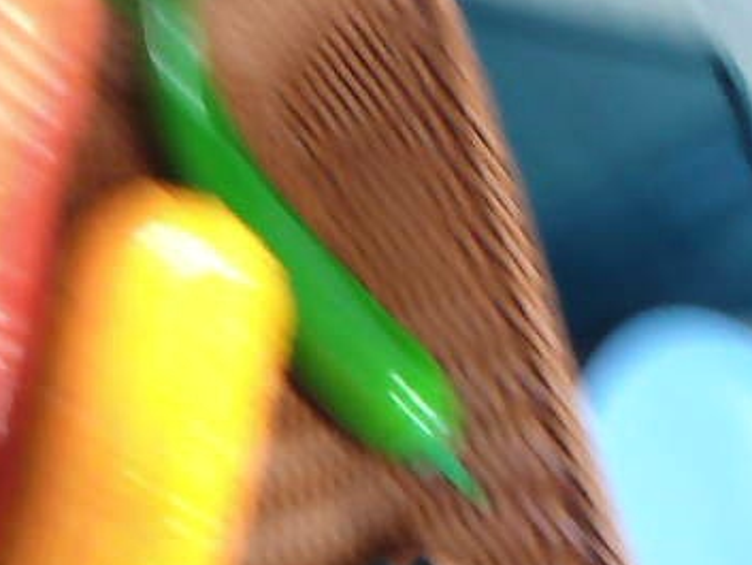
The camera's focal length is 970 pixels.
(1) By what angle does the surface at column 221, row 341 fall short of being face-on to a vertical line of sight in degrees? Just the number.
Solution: 3
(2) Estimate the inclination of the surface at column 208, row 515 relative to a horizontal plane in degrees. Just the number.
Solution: 33
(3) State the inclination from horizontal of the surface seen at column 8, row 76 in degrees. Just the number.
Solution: 35
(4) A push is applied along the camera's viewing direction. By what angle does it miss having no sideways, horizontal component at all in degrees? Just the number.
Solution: 42
